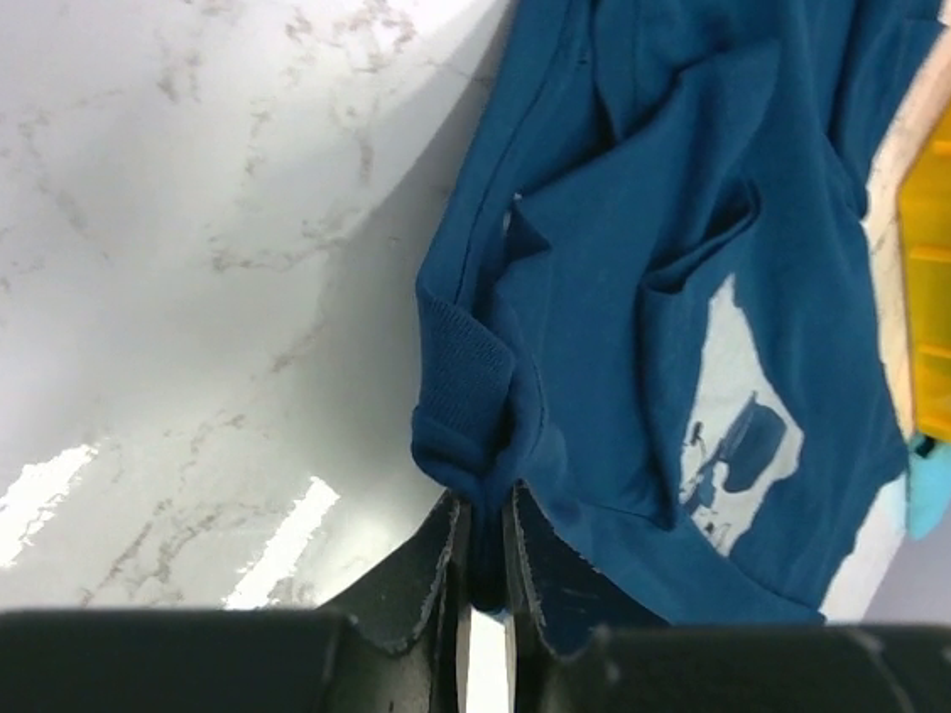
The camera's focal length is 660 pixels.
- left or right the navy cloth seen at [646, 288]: Right.
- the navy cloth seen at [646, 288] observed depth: 10 inches.
